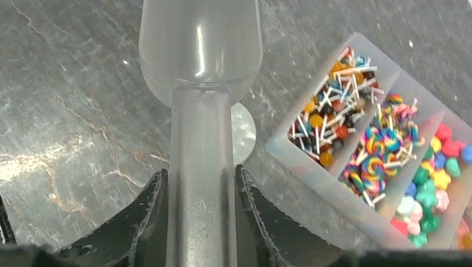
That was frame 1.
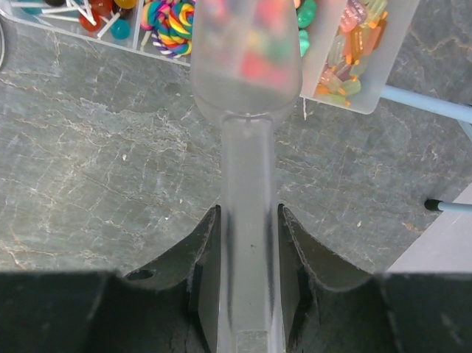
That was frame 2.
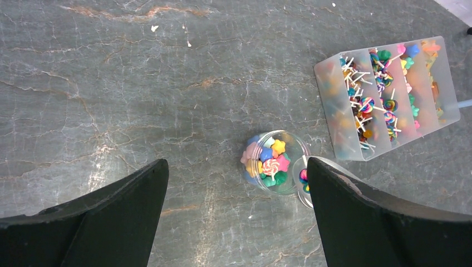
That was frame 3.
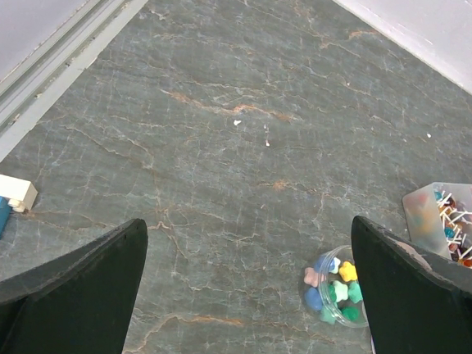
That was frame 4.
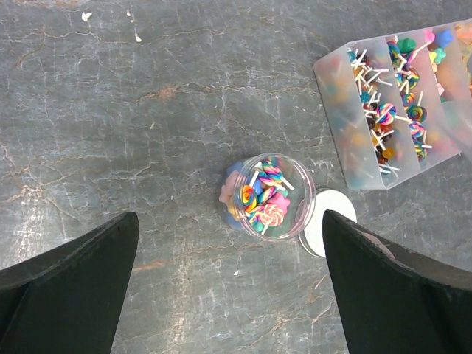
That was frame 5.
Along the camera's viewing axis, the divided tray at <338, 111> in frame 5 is 38 centimeters out.
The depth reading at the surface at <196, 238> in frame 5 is 32 centimeters.
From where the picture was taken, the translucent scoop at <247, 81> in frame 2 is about 12 centimeters away.
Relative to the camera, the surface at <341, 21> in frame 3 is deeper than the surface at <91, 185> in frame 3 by 17 centimeters.
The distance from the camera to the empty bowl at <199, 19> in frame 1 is 17 centimeters.
